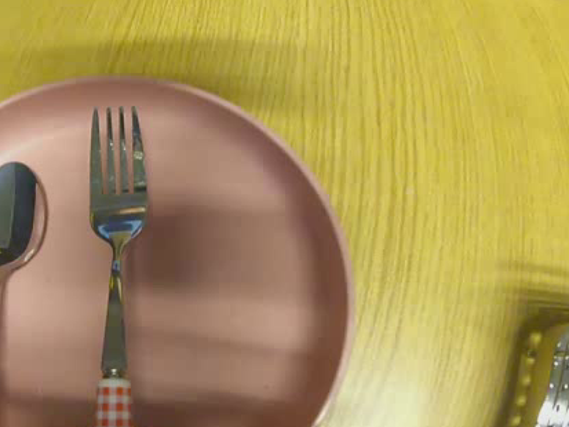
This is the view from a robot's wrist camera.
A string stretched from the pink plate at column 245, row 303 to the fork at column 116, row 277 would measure 2.0 inches.
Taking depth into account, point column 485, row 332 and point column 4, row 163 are 9.2 inches apart.
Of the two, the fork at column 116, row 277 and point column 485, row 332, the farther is point column 485, row 332.
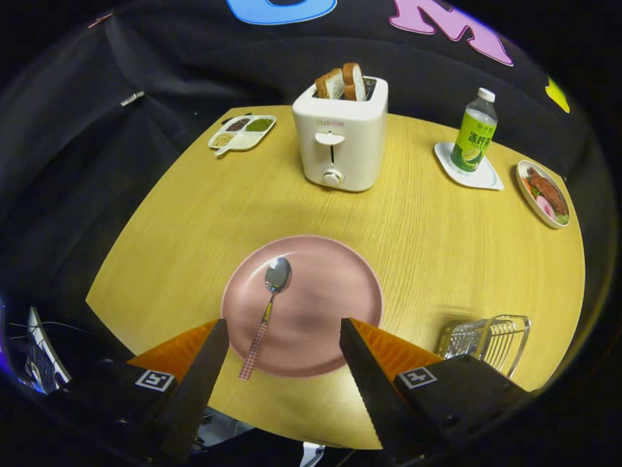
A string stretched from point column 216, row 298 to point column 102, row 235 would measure 29.7 inches.
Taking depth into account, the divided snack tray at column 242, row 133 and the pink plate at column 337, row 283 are 19.3 inches apart.
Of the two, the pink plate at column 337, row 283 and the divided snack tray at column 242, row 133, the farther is the divided snack tray.
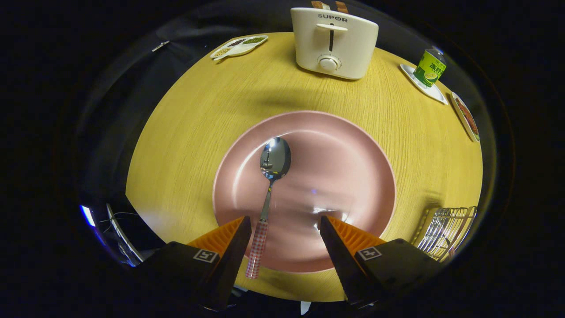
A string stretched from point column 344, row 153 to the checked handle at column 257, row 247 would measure 6.0 inches.
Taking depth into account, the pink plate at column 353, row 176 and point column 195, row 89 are 14.5 inches apart.
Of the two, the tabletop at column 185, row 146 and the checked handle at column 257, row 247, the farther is the tabletop.
